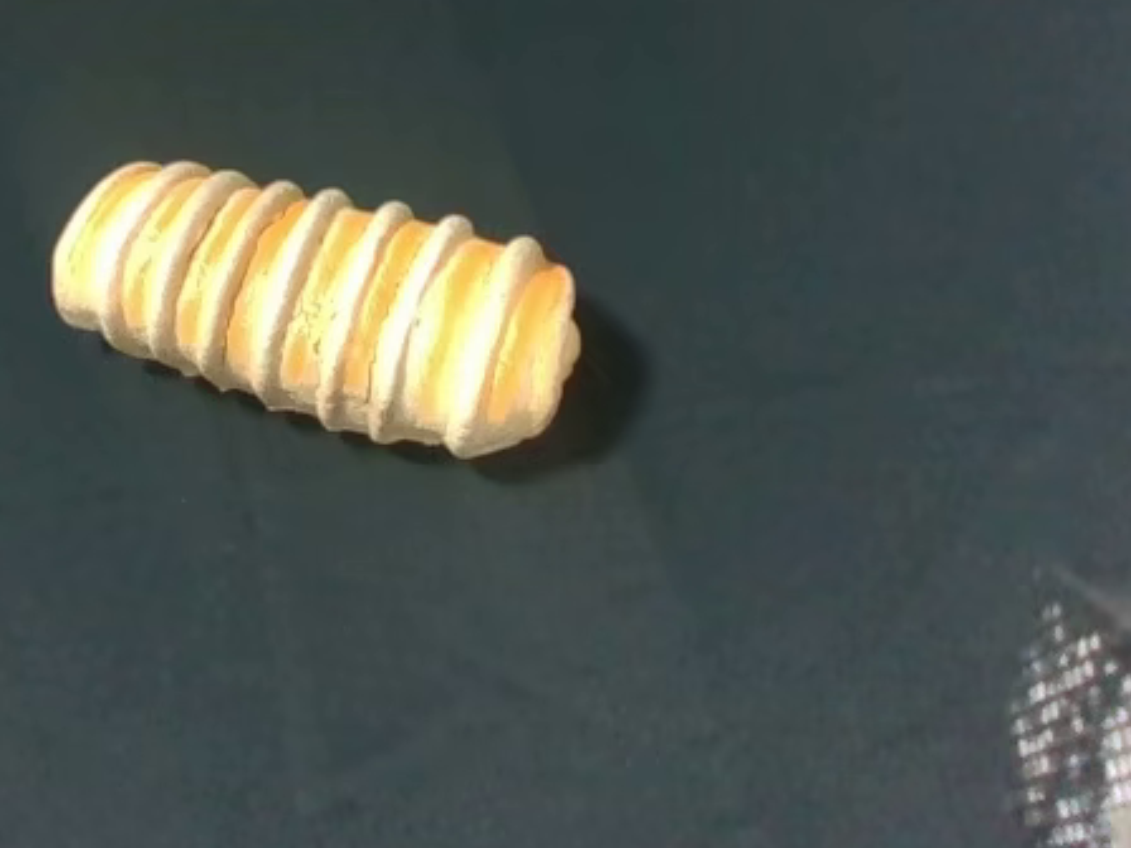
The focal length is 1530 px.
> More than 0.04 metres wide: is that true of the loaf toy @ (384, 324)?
Yes.
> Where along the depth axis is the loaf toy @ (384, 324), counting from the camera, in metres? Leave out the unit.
0.392
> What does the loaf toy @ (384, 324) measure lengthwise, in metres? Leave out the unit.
0.146
